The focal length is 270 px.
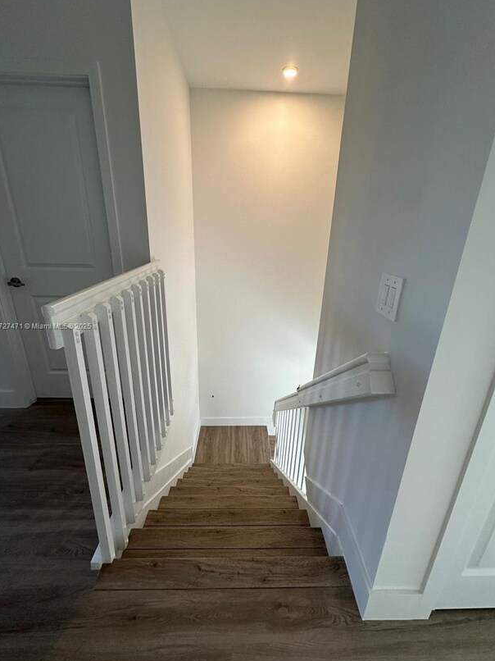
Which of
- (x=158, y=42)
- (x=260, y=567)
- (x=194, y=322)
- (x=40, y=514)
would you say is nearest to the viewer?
(x=260, y=567)

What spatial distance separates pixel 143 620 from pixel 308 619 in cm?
52

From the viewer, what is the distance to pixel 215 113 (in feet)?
8.46

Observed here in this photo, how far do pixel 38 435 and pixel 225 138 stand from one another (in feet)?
9.75

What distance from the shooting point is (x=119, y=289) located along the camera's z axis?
1077mm

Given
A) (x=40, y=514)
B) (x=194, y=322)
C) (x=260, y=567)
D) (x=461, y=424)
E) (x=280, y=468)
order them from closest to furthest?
1. (x=461, y=424)
2. (x=260, y=567)
3. (x=40, y=514)
4. (x=280, y=468)
5. (x=194, y=322)

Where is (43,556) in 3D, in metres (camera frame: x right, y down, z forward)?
(-0.79, 0.88, 1.06)

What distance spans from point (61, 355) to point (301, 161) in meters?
2.83

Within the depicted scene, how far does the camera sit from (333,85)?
2.38 meters

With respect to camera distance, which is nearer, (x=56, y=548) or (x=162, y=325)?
(x=56, y=548)

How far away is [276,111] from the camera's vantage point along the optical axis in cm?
259

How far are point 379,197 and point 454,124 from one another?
352mm

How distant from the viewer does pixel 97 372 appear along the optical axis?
0.89 meters

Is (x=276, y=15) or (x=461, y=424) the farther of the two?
(x=276, y=15)

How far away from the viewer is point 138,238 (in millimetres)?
1498

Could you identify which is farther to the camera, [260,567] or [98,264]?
[98,264]

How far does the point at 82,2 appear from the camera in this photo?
1.18 meters

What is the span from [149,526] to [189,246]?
2.34 metres

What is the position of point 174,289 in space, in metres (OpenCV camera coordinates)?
(-0.59, -0.34, 2.17)

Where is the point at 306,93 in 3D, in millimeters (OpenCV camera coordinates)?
(563, -2263, 2537)

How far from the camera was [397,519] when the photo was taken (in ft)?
2.63

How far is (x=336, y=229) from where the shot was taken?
56.3 inches

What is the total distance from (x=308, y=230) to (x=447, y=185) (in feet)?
8.40
